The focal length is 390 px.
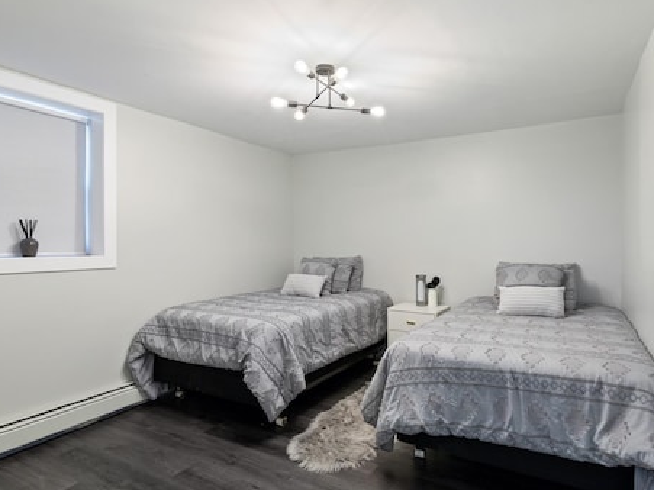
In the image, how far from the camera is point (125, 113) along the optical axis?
130 inches

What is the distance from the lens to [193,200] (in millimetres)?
3858

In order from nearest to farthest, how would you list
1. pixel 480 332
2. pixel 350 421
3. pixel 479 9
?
pixel 479 9, pixel 480 332, pixel 350 421

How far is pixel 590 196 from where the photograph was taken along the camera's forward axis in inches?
128

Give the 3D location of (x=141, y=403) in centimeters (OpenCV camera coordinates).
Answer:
(-149, 130, 333)

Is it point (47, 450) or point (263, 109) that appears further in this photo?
point (263, 109)

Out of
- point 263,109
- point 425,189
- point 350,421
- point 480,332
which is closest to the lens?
point 480,332

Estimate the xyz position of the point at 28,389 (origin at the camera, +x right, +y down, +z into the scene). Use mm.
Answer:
(-1955, 957, 2774)

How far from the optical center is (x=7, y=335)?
271 cm

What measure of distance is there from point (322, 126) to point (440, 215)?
5.01 ft

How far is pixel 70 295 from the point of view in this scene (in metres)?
3.00

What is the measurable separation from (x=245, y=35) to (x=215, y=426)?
2.55m

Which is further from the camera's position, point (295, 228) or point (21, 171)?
point (295, 228)

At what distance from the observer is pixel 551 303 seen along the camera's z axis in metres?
2.80

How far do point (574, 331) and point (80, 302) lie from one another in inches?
137

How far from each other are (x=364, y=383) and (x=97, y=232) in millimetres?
2585

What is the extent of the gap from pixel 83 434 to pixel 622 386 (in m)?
3.29

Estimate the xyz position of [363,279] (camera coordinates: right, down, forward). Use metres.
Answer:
(0.46, 0.40, 4.55)

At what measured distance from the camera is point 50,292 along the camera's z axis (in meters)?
2.90

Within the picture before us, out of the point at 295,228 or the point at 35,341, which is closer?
the point at 35,341

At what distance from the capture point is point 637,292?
7.48 feet

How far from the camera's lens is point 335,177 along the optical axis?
4767 mm

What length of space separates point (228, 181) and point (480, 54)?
9.31 ft
